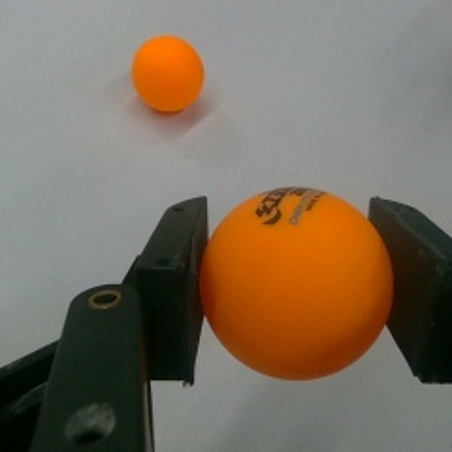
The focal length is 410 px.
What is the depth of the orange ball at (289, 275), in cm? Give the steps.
Real span ≈ 4.0 cm
Opposite edges: (227, 214), (365, 351)
Span in the image = √((365 - 227)² + (351 - 214)²) = 194 px
Distance = focal length · real span / span in the image = 410 · 4.0 / 194 = 8.5 cm
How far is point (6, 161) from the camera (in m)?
0.211
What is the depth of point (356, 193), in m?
0.229
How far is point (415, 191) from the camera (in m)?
0.235
